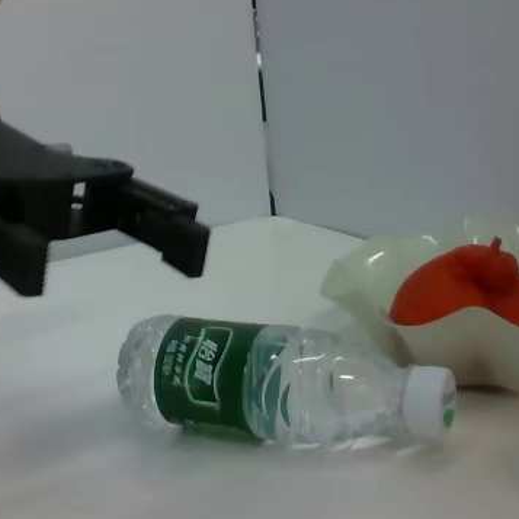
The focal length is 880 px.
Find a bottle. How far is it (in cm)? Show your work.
Pixel: (287, 384)
Opposite edges: (118, 361), (453, 409)
Apparent span = sqrt((453 - 118)**2 + (409 - 361)**2) = 338 px
True span ~ 17.7 cm
Depth = focal length * true span / apparent span = 880 * 17.7 / 338 = 46.1 cm
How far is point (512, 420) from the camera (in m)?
0.459
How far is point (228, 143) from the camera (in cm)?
95.2
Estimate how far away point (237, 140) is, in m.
0.955
